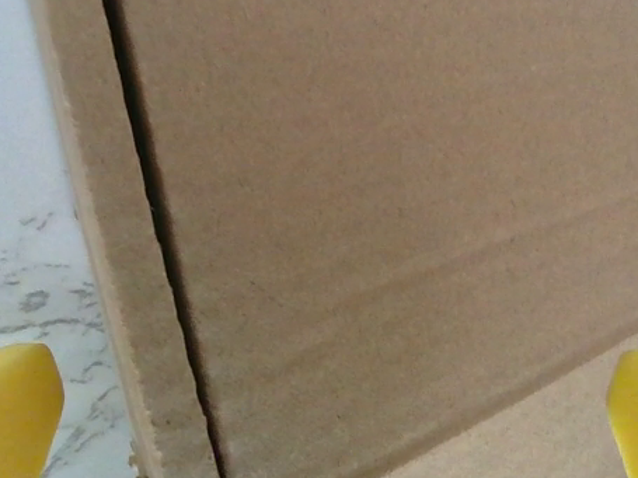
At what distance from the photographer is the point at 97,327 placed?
126mm

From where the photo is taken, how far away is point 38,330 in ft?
0.395

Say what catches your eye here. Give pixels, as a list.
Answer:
- paper box (443, 153)

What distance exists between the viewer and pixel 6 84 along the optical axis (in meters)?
0.113

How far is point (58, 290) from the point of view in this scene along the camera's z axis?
4.79 inches

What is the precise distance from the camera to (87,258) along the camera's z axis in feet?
0.406

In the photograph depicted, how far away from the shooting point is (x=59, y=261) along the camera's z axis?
0.121 m

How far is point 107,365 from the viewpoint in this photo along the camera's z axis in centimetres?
12.8

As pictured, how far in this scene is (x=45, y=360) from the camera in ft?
0.307
